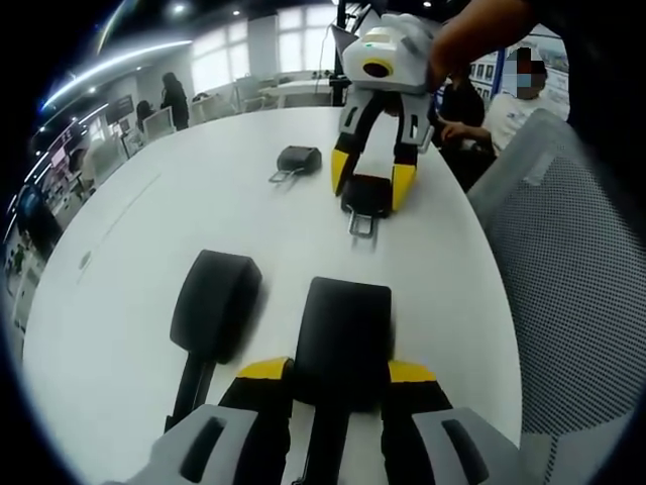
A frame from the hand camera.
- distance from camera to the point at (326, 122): 17.1 in.
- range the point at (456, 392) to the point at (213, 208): 11.9 in.
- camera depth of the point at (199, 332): 4.4 in.
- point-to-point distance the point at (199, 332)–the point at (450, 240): 9.0 in.
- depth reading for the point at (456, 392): 4.1 in.
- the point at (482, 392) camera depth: 4.0 in.
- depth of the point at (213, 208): 9.0 in.
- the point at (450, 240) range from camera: 7.5 in.
